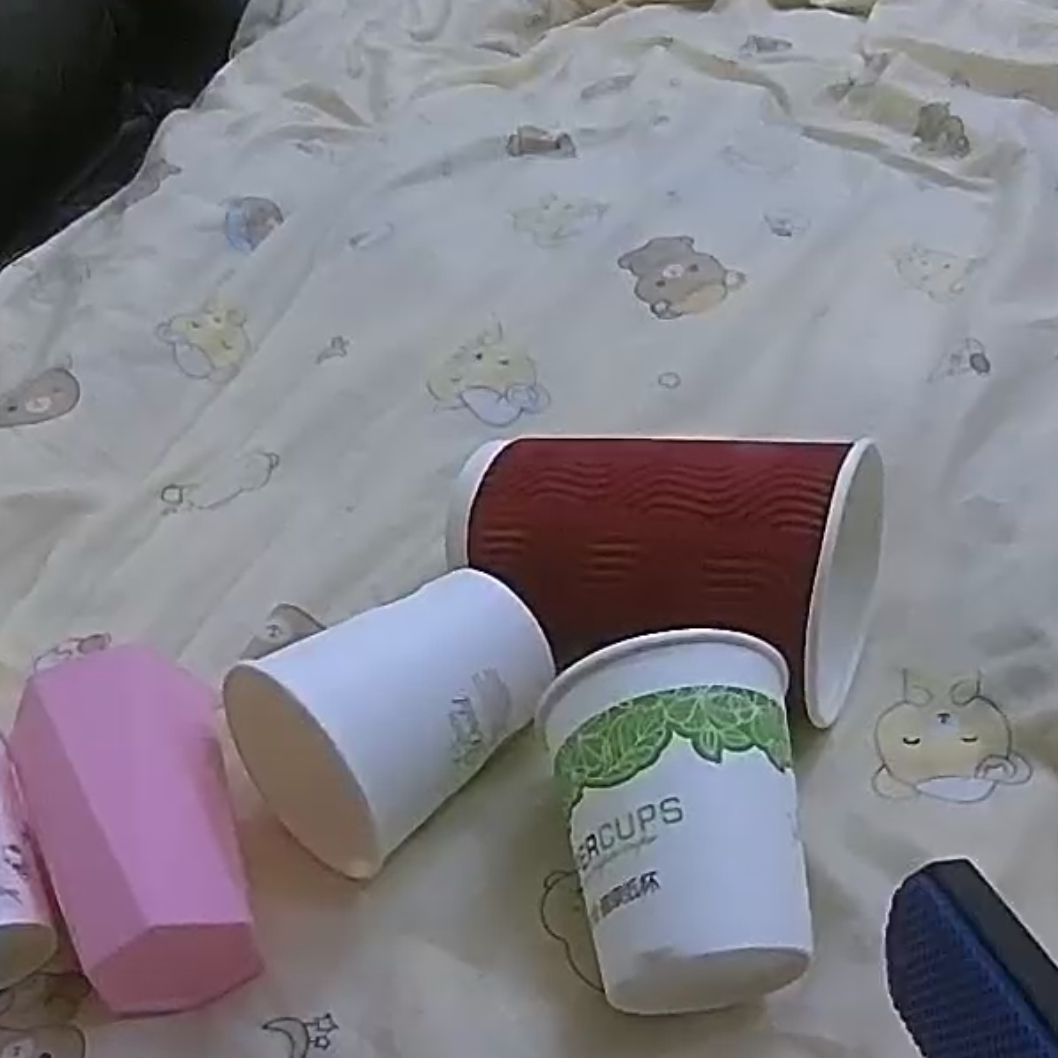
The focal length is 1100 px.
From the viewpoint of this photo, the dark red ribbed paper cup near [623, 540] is 12.7in away.
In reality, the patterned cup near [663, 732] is 2.3in wide.
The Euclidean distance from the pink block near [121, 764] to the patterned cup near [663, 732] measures 5.9in.
